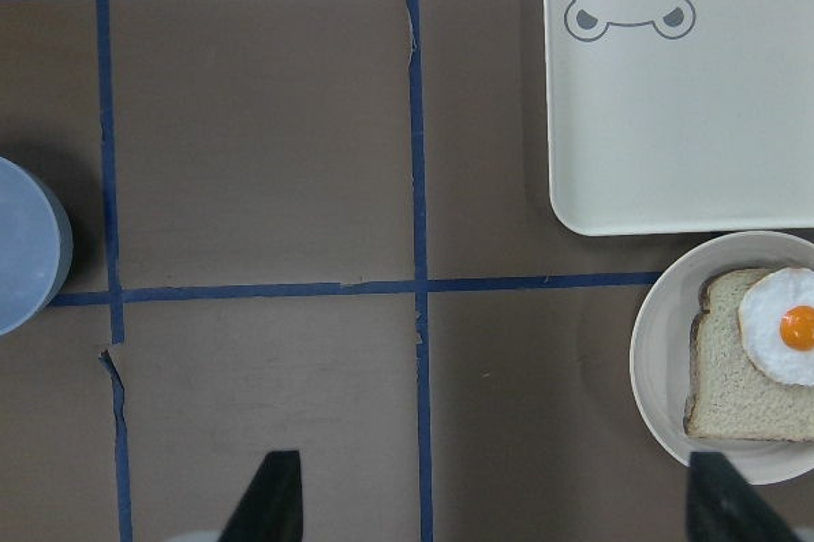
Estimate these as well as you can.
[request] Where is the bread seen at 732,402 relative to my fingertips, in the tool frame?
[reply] 21.3 centimetres right; 10.7 centimetres down; 32.6 centimetres forward.
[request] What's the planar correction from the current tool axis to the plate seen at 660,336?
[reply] 16.1 centimetres right; 5.9 centimetres down.
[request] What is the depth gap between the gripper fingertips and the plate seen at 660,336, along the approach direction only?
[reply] 34.5 centimetres.
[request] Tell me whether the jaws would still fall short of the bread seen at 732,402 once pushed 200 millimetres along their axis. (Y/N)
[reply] Y.
